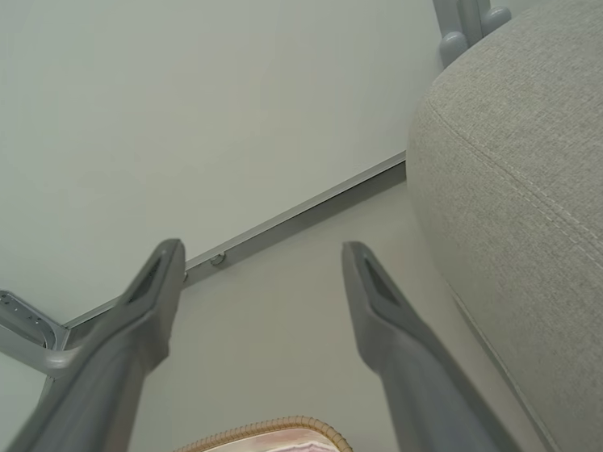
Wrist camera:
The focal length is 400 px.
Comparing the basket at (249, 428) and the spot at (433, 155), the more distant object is the basket at (249, 428).
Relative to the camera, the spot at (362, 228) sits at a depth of 74.6 cm.
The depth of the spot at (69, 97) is 54.2 cm.
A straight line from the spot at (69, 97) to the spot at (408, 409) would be 63.3 cm long.
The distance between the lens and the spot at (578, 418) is 24.6 cm.
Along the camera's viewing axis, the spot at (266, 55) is 57.0 cm out.
